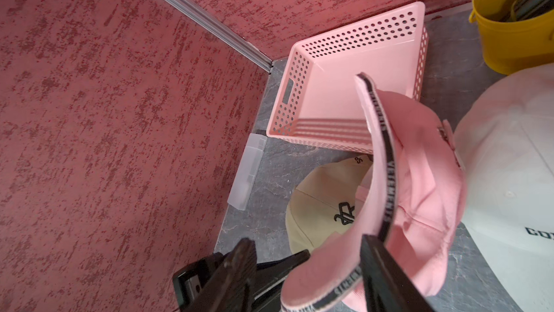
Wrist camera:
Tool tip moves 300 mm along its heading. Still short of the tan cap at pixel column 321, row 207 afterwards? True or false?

false

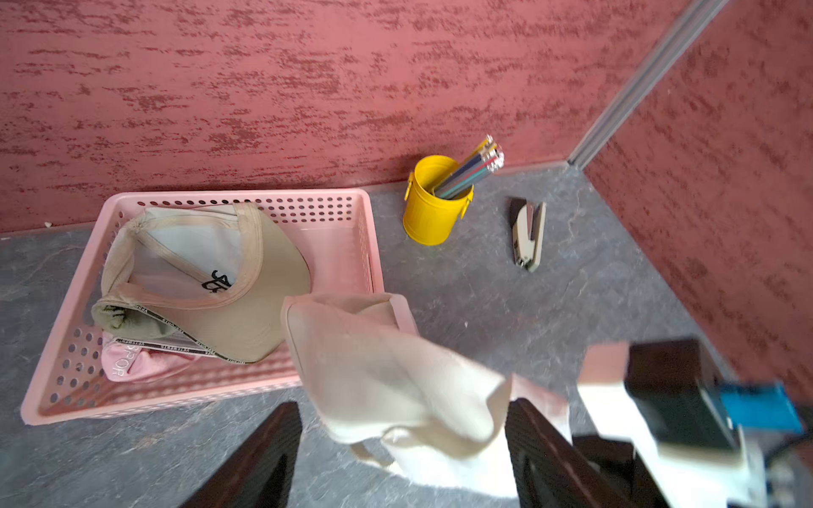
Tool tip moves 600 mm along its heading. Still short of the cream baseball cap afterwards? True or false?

false

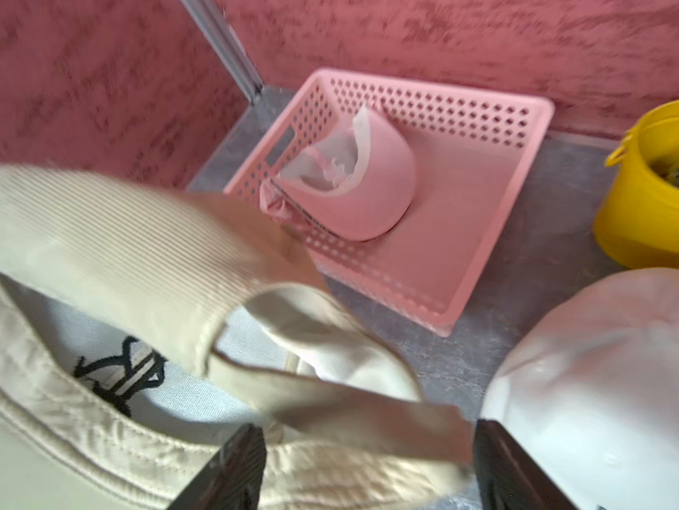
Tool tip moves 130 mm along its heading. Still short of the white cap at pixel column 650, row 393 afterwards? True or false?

false

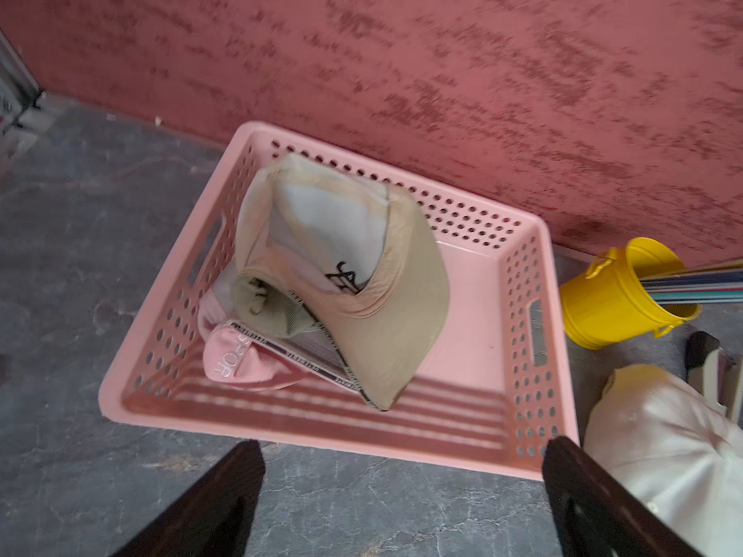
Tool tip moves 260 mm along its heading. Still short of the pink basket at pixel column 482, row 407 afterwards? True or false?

false

